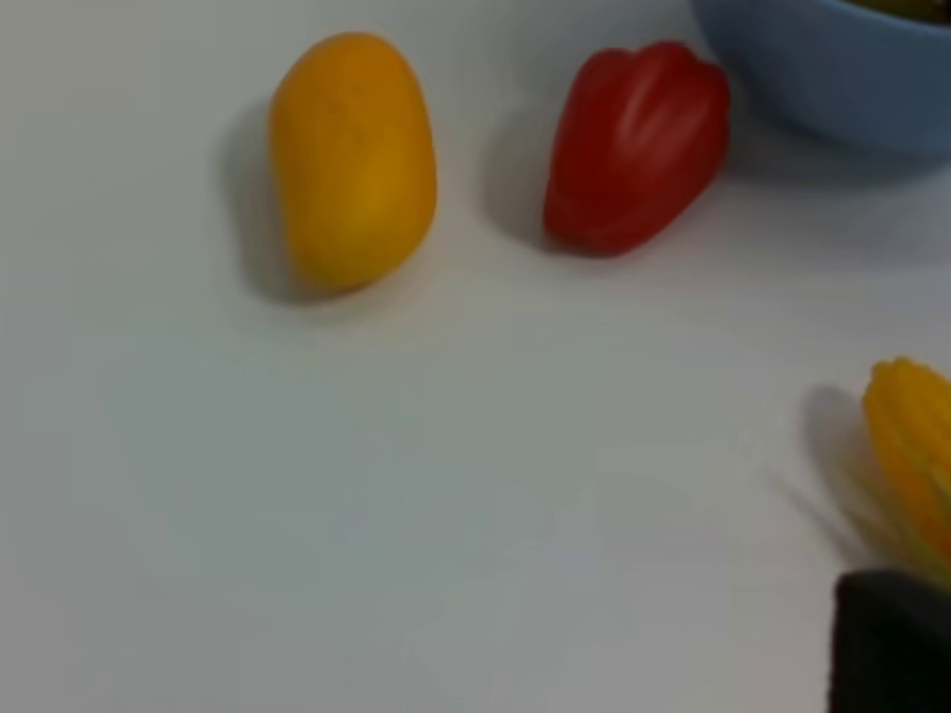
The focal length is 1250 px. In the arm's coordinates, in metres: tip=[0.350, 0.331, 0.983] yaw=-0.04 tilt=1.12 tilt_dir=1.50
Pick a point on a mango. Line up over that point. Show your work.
Mango: at (354, 160)
Where the gripper would land: below the image
Error right in the image ≈ 0.011 m
Error up in the image ≈ 0.248 m
Image right, in the arm's axes = (cos(yaw), sin(yaw)) = (cos(-0.04), sin(-0.04)) = (0.999, -0.040)
Image up, in the arm's axes = (-sin(yaw), cos(yaw)) = (0.040, 0.999)
Move = error right × image right + error up × image up = 0.011 × (0.999, -0.040) + 0.248 × (0.040, 0.999) = (0.021, 0.247) m
Target = tip + move = (0.350, 0.331) + (0.021, 0.247) = (0.371, 0.578) m
Distance to move = √(0.021² + 0.247²) = 0.248 m
Lined up to begin with (within 0.02 m)? 0.248 ≥ 0.02, so no
